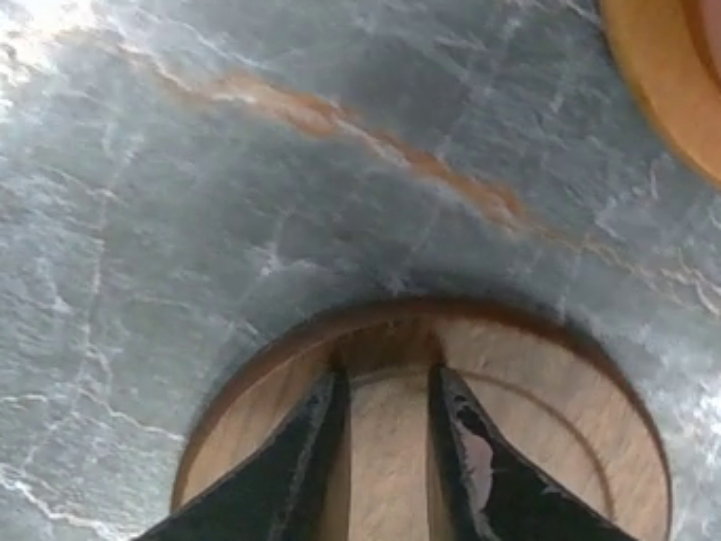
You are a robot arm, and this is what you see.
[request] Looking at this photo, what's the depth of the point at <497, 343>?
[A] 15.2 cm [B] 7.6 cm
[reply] [A] 15.2 cm
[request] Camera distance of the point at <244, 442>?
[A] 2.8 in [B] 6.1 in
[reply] [B] 6.1 in
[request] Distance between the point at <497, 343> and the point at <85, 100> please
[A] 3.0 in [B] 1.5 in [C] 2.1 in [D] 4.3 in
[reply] [A] 3.0 in
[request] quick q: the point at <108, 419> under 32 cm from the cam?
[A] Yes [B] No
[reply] [A] Yes
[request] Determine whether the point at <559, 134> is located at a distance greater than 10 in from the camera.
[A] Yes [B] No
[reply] [B] No
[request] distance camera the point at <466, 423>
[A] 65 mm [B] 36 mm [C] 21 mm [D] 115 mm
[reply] [D] 115 mm
